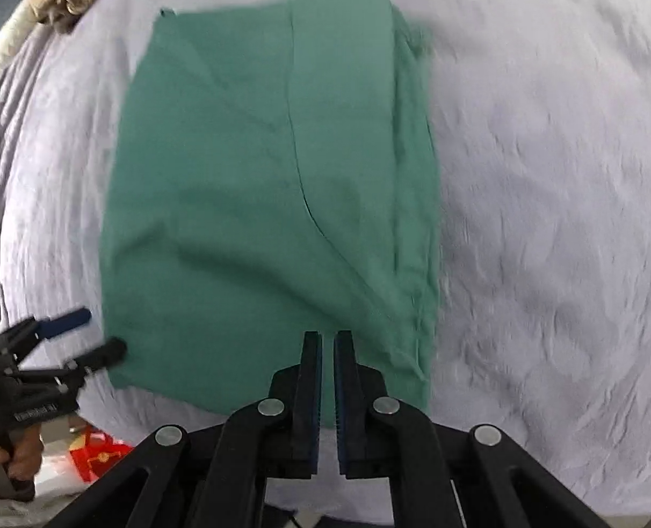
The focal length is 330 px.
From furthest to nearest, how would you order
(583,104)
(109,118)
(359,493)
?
1. (109,118)
2. (359,493)
3. (583,104)

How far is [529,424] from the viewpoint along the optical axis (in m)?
0.15

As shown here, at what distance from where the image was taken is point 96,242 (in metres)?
0.32

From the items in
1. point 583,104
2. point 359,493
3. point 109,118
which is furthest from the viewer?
point 109,118

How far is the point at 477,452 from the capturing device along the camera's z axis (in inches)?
2.25

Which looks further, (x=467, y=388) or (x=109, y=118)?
(x=109, y=118)

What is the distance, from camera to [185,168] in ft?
0.66

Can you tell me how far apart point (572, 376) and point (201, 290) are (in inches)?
8.90

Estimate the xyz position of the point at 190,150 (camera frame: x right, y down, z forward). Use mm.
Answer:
(-92, -77, 203)

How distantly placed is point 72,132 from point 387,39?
52.0cm

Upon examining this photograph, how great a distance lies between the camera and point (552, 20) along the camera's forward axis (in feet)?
0.52

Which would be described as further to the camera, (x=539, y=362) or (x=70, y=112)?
(x=70, y=112)

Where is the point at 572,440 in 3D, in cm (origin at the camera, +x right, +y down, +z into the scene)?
(14.5, 10.5, 13.3)

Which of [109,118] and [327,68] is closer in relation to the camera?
[327,68]

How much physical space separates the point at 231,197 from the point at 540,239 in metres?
0.18

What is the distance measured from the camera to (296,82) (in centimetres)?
18.1

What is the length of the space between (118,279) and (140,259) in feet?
0.10

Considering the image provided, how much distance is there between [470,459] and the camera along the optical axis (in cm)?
6.0

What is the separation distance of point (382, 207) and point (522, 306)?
9.8cm

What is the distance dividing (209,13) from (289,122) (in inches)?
6.12

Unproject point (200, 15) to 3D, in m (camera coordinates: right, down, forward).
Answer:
(-0.111, -0.217, 0.214)

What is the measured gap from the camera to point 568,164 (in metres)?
0.16

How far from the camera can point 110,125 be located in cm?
34.1
